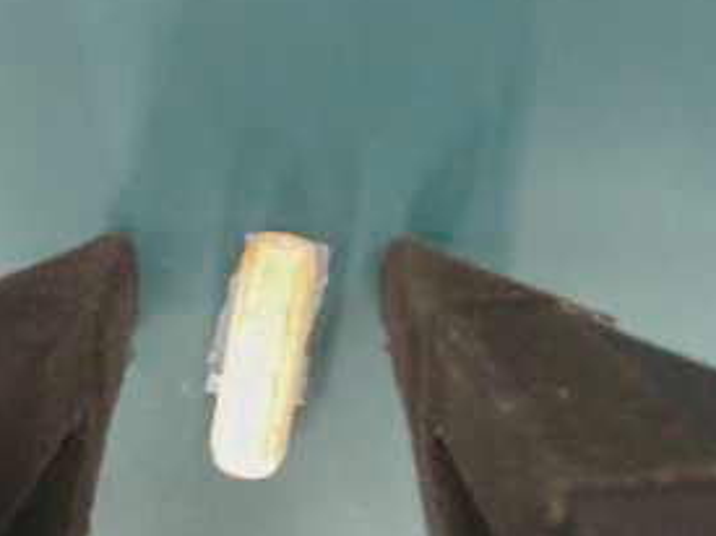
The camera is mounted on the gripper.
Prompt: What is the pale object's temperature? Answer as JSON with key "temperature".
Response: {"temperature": "can't tell from the photo"}

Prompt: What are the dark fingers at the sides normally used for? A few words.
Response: gripping and holding objects

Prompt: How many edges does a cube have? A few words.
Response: twelve edges

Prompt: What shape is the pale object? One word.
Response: oblong

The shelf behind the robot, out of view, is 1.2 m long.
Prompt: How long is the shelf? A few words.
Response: 1.2 m

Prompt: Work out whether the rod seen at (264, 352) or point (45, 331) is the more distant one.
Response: the rod seen at (264, 352)

